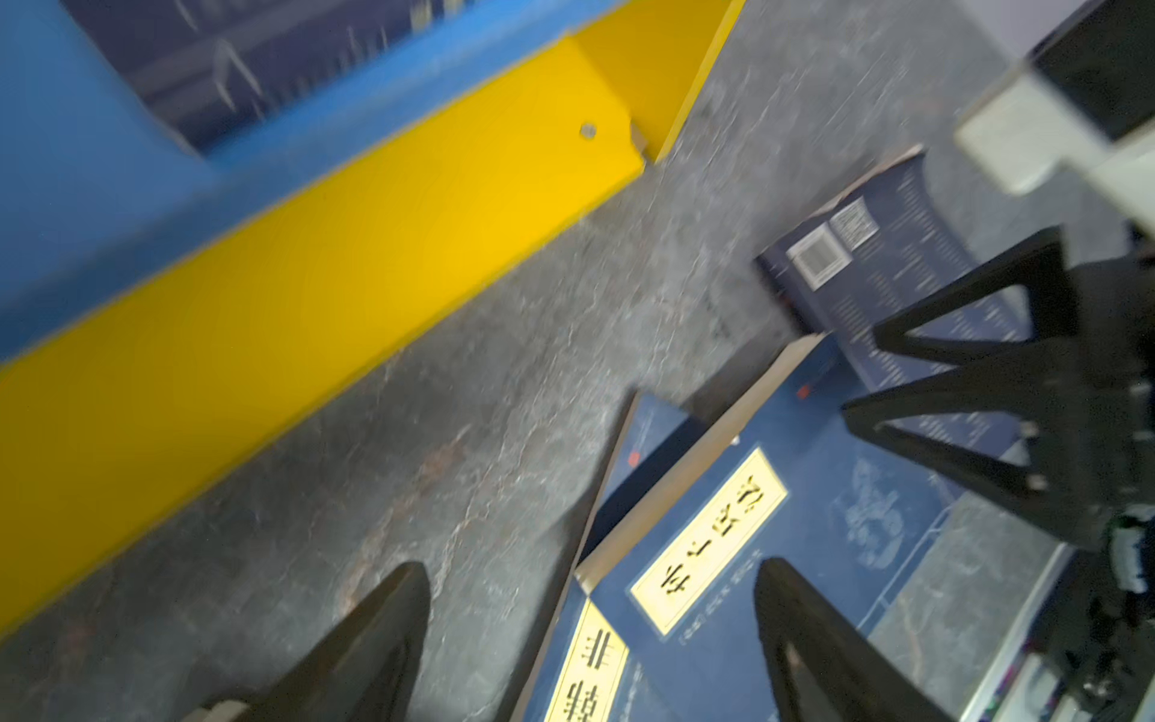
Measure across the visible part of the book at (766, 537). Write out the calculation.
Actual size: about 13.1 cm
Edges: (683, 457), (867, 633)
Apparent size = sqrt((867 - 683)^2 + (633 - 457)^2) = 255 px
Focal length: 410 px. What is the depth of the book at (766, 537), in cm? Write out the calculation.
Distance = focal length * actual size / apparent size = 410 * 13.1 / 255 = 21.1 cm
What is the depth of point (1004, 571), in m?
0.250
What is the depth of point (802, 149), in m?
0.285
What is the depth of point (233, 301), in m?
0.203
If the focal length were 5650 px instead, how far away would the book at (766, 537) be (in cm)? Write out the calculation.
Distance = focal length * actual size / apparent size = 5650 * 13.1 / 255 = 290.3 cm
